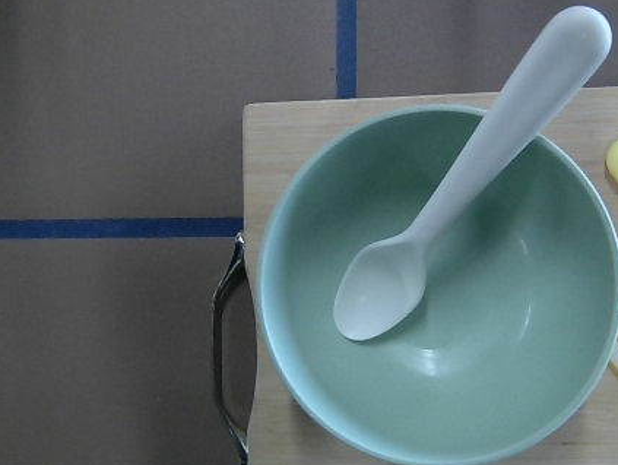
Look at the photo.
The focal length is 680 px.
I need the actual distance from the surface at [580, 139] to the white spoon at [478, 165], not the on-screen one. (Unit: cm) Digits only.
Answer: 9.6
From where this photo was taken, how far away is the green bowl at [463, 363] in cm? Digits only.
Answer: 29.3
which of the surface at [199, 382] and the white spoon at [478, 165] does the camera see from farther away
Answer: surface at [199, 382]
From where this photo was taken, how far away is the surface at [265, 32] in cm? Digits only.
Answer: 35.6
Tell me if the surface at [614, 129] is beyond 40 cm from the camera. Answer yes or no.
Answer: no
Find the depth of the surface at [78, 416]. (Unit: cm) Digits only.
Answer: 35.5
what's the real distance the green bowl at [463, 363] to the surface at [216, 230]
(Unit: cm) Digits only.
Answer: 14.3
